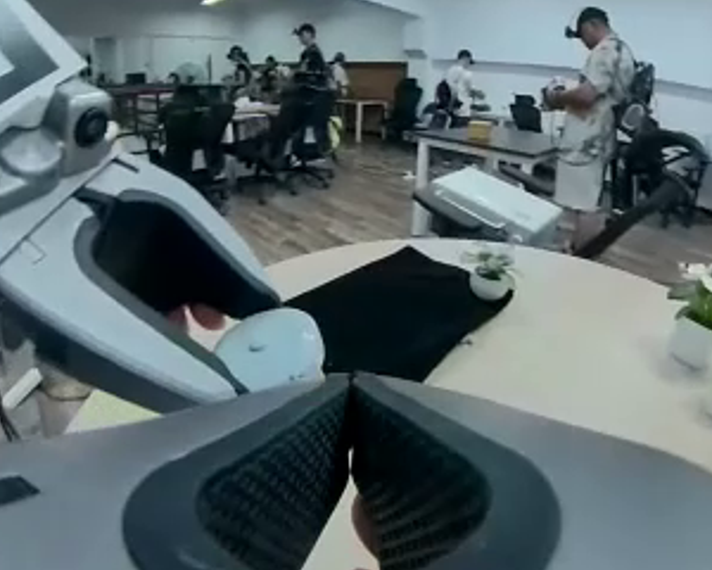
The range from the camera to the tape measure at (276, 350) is 15 cm.
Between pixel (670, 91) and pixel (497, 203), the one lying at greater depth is pixel (670, 91).
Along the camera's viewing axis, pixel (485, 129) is 212 cm out.
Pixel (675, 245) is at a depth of 258 cm.
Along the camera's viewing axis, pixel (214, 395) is 12 cm out.
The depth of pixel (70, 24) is 308 cm.
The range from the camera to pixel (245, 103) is 331 cm.
